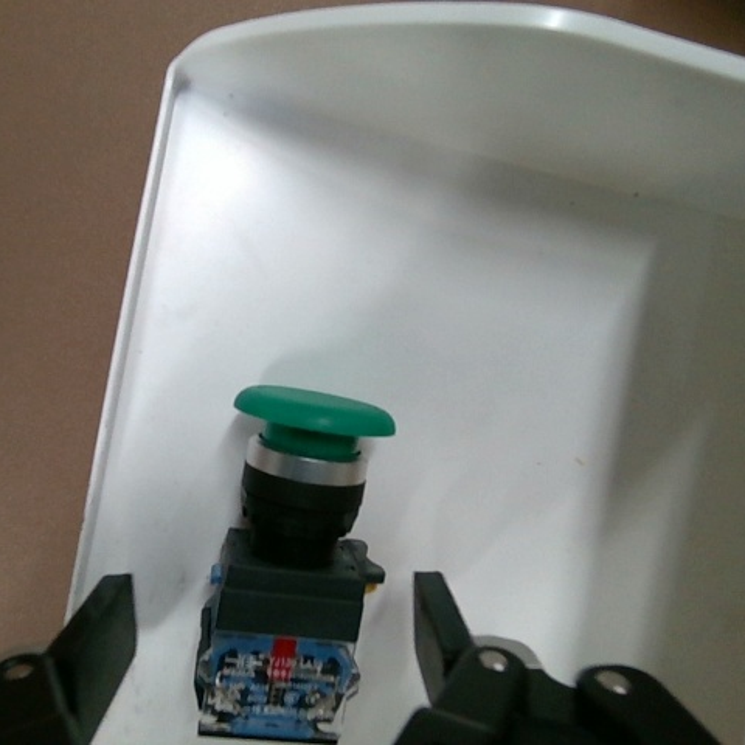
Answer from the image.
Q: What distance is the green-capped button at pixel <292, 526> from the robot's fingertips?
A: 1.6 inches
